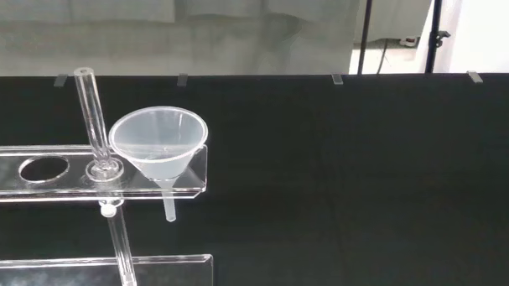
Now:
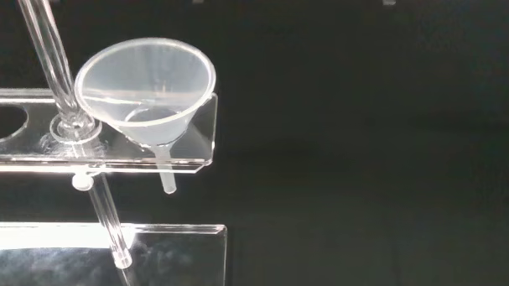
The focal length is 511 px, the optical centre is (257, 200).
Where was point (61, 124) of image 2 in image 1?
[94, 168]
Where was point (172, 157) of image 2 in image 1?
[175, 187]
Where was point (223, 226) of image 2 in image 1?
[210, 255]
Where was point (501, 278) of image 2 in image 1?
out of view
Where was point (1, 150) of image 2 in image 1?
[49, 186]
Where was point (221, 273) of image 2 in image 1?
out of view
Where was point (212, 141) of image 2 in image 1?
[205, 178]
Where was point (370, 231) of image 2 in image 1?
[327, 256]
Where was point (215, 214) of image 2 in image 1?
[203, 247]
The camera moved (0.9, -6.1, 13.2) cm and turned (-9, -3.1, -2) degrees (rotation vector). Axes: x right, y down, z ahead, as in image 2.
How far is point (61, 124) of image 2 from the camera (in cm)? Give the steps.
Same point in image 1: (94, 168)
Lens distortion: small
With the camera's turn undone = (94, 168) rotated by (9, 3.1, 2) degrees = (123, 82)
Disparity in x = 123 − 61 = 62 px
Pixels from centre = 123 − 257 = -134 px
Depth = (focal length × move right − pixels from centre × move ahead) / disparity = (511 × 0.9 − (-134) × 13.2) / 62 = (459.9 − (-1768.8)) / 62 = 2228.7 / 62 = 35.9 cm
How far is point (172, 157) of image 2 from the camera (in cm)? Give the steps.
Same point in image 1: (175, 187)
Lens distortion: small
With the camera's turn undone = (175, 187) rotated by (9, 3.1, 2) degrees = (204, 104)
Disparity in y = 104 − 157 = -53 px
Pixels from centre = 104 − 200 = -96 px
Depth = (focal length × move down − pixels from centre × move ahead) / disparity = (511 × (-6.1) − (-96) × 13.2) / (-53) = (-3117.1 − (-1267.2)) / (-53) = -1849.9 / (-53) = 34.9 cm
